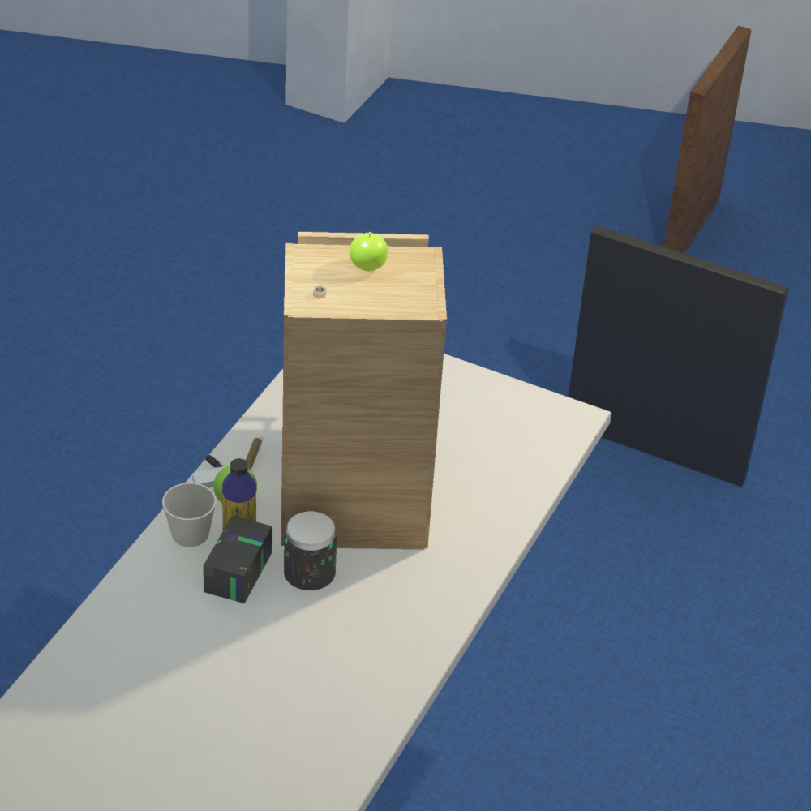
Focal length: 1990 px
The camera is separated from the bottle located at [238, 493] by 3.36 m.
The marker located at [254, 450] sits 3.58 m from the camera.
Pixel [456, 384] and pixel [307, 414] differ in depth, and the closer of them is pixel [307, 414].
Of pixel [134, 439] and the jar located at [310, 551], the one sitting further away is pixel [134, 439].
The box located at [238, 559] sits 3.31 m from the camera.
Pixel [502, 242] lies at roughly 5.60 m from the camera.
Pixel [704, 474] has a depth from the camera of 4.92 m.
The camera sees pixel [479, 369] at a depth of 3.81 m.
